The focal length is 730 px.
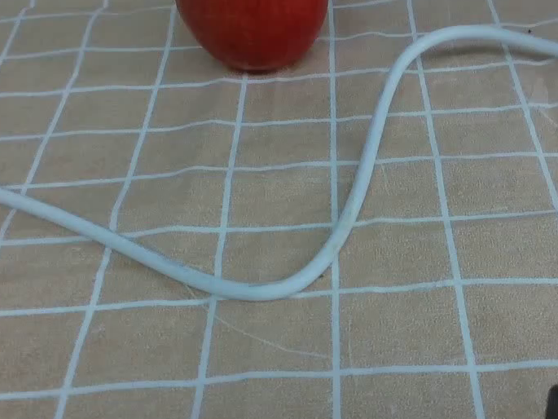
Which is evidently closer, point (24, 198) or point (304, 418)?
point (304, 418)

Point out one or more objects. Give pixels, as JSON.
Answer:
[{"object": "power cord", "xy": [355, 204]}]

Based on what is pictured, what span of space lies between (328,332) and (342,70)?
176 millimetres

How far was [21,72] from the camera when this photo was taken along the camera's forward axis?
401mm

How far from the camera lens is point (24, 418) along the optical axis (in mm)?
241

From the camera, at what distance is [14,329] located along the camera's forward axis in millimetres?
269

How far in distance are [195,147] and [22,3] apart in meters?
0.183

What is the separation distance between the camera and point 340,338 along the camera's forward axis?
0.843 ft

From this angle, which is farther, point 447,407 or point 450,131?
point 450,131

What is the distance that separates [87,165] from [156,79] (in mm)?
74

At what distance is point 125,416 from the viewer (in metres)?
0.239

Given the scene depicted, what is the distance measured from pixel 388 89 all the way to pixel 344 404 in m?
0.177

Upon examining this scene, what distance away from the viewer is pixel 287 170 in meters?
0.329

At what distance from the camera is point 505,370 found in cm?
24.3

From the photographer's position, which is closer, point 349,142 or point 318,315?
point 318,315

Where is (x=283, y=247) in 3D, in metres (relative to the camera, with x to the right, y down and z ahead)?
(0.002, 0.015, 0.293)

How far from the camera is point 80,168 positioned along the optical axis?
1.106 ft

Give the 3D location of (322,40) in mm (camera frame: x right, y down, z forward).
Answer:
(25, -94, 413)
